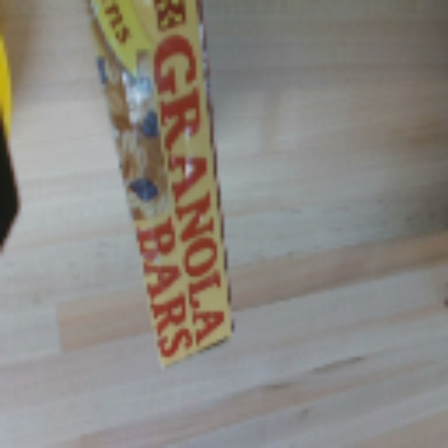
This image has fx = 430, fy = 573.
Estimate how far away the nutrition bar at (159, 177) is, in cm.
15.6
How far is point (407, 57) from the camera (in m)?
0.317
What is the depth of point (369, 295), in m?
0.412
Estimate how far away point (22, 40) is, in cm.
23.9
